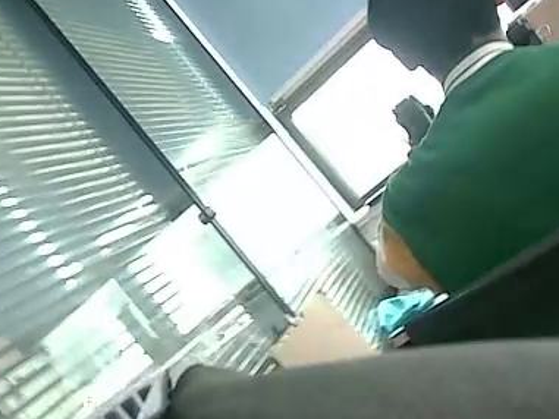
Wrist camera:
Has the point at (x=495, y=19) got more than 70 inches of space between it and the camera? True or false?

False

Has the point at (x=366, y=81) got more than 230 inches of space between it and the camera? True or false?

False

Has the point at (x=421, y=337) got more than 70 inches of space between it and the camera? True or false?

False

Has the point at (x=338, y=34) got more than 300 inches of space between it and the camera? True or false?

False

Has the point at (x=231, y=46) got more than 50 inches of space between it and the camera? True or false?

True

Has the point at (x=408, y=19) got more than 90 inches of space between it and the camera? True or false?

False

